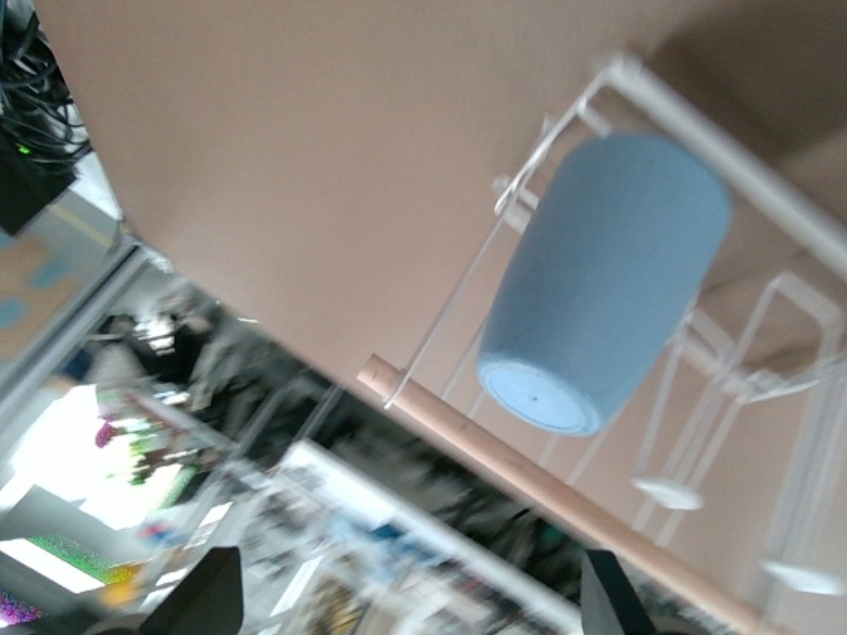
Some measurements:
For a straight-on approach to the blue cup seen at (605,281), shift the end effector 65 mm to the right and 88 mm up.
